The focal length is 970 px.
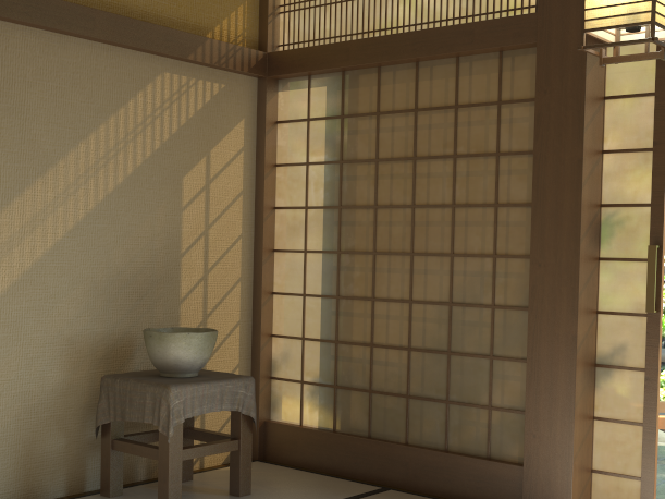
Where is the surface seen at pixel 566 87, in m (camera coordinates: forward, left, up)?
(4.37, -1.07, 0.74)

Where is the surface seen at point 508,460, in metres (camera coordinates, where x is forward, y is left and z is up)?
(4.62, -0.86, -1.03)

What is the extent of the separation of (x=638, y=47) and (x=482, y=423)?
6.35 feet

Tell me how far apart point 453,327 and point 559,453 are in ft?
2.85

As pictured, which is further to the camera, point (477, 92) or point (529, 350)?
point (477, 92)

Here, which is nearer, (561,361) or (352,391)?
(561,361)

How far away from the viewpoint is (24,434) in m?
4.63

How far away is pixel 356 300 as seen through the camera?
17.4 ft

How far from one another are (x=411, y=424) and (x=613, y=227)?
1.49m

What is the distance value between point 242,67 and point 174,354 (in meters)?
1.78

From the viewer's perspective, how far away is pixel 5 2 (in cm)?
447

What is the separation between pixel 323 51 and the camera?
17.6ft

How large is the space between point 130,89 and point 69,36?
0.41 metres

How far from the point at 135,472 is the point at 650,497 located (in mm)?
2612

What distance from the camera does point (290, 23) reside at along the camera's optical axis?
5.68m

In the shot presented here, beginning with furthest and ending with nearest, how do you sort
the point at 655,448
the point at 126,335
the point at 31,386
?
the point at 126,335, the point at 31,386, the point at 655,448

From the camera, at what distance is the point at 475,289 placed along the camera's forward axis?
4.78 meters

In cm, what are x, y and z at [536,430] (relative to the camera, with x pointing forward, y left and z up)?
(442, -95, -85)

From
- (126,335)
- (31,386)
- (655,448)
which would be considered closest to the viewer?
(655,448)

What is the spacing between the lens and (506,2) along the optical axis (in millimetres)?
4698

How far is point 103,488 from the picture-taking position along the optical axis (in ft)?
15.6

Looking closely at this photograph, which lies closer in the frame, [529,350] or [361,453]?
[529,350]

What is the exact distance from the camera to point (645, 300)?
4.29m
